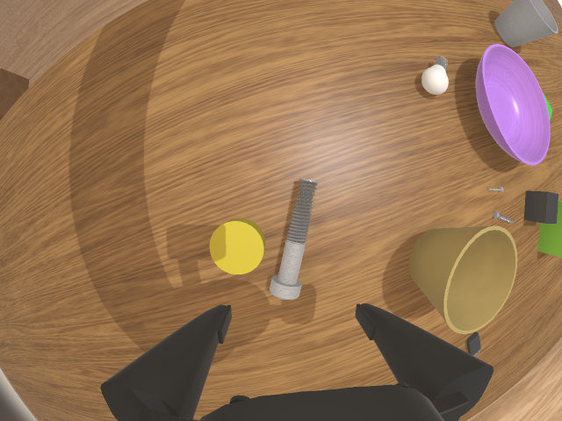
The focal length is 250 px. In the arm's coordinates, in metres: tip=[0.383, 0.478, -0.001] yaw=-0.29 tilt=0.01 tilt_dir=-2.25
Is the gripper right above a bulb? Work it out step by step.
Bulb: pixel (435, 77)
Going straight down, the gripper lands at: (289, 274)
Offset right in the picture ≈ 0.130 m
Offset up in the picture ≈ 0.170 m
Picture right, in the arm's axes = (cos(yaw), sin(yaw)) = (cos(-0.29), sin(-0.29)) = (0.958, -0.286)
Picture up, in the arm's axes = (-sin(yaw), cos(yaw)) = (0.286, 0.958)
Move = offset right × picture right + offset up × picture up = 0.130 × (0.958, -0.286) + 0.170 × (0.286, 0.958) = (0.173, 0.126) m
New position = tip + move = (0.383, 0.478) + (0.173, 0.126) = (0.556, 0.604) m
Length of the move = √(0.173² + 0.126²) = 0.214 m
Lined up (within 0.02 m)? 0.214 ≥ 0.02, so no
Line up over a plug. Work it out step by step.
Plug: pixel (473, 344)
Going straight down, the gripper lands at: (289, 274)
Offset right in the picture ≈ 0.236 m
Offset up in the picture ≈ -0.117 m
Picture right, in the arm's axes = (cos(yaw), sin(yaw)) = (cos(-0.29), sin(-0.29)) = (0.958, -0.286)
Picture up, in the arm's axes = (-sin(yaw), cos(yaw)) = (0.286, 0.958)
Move = offset right × picture right + offset up × picture up = 0.236 × (0.958, -0.286) + (-0.117) × (0.286, 0.958) = (0.193, -0.180) m
New position = tip + move = (0.383, 0.478) + (0.193, -0.180) = (0.576, 0.298) m
Length of the move = √(0.193² + (-0.180)²) = 0.264 m
Lined up before the move (within 0.02 m)? 0.264 ≥ 0.02, so no
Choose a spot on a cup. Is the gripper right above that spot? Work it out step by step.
Cup: pixel (471, 276)
Going straight down, the gripper lands at: (289, 274)
Offset right in the picture ≈ 0.173 m
Offset up in the picture ≈ -0.010 m
Picture right, in the arm's axes = (cos(yaw), sin(yaw)) = (cos(-0.29), sin(-0.29)) = (0.958, -0.286)
Picture up, in the arm's axes = (-sin(yaw), cos(yaw)) = (0.286, 0.958)
Move = offset right × picture right + offset up × picture up = 0.173 × (0.958, -0.286) + (-0.010) × (0.286, 0.958) = (0.163, -0.059) m
New position = tip + move = (0.383, 0.478) + (0.163, -0.059) = (0.546, 0.419) m
Length of the move = √(0.163² + (-0.059)²) = 0.173 m
Lined up (within 0.02 m)? 0.173 ≥ 0.02, so no
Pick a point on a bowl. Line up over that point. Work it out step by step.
Bowl: pixel (513, 104)
Going straight down, the gripper lands at: (289, 274)
Offset right in the picture ≈ 0.279 m
Offset up in the picture ≈ 0.183 m
Picture right, in the arm's axes = (cos(yaw), sin(yaw)) = (cos(-0.29), sin(-0.29)) = (0.958, -0.286)
Picture up, in the arm's axes = (-sin(yaw), cos(yaw)) = (0.286, 0.958)
Move = offset right × picture right + offset up × picture up = 0.279 × (0.958, -0.286) + 0.183 × (0.286, 0.958) = (0.320, 0.096) m
New position = tip + move = (0.383, 0.478) + (0.320, 0.096) = (0.703, 0.574) m
Length of the move = √(0.320² + 0.096²) = 0.334 m
Lined up before the move (within 0.02 m)? 0.334 ≥ 0.02, so no
